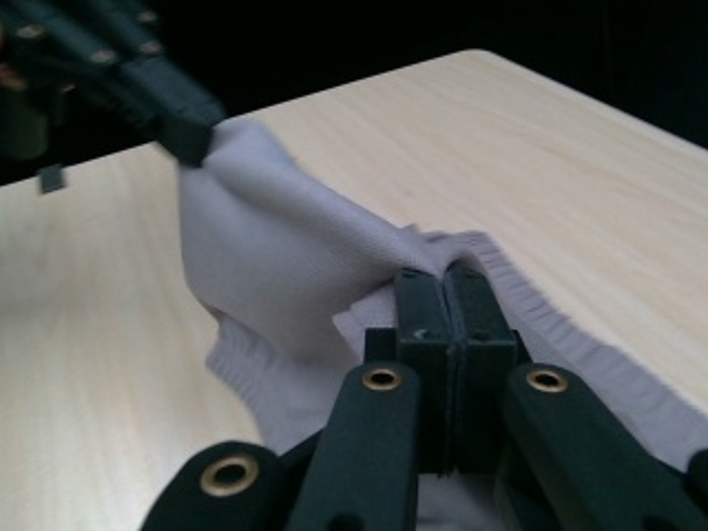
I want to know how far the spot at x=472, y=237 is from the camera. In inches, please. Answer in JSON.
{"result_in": 13.9}

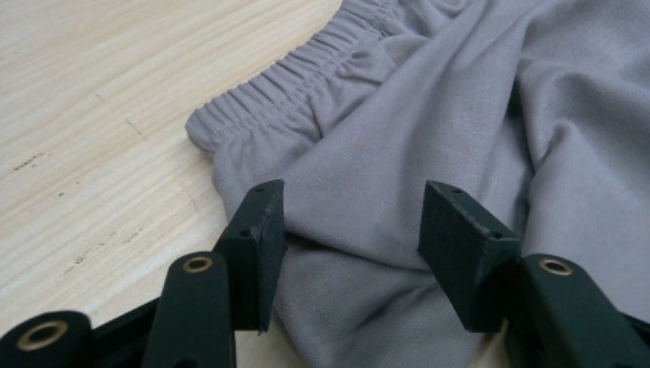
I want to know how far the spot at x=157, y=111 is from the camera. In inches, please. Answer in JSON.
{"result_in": 6.7}

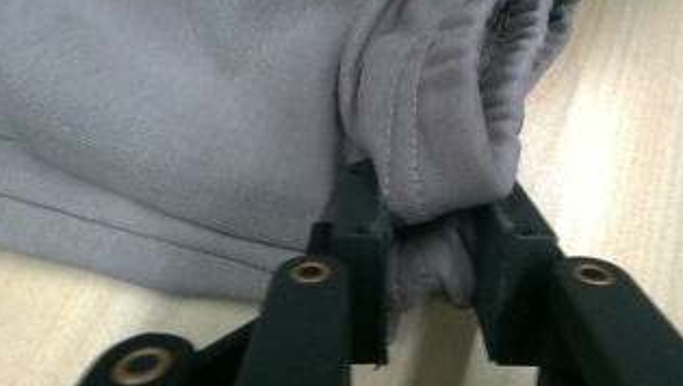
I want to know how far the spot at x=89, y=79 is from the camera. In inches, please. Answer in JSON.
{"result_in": 4.2}

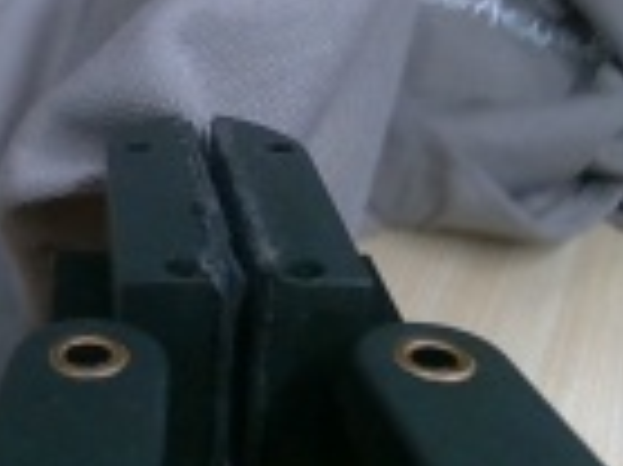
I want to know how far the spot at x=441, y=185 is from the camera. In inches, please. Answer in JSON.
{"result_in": 11.7}

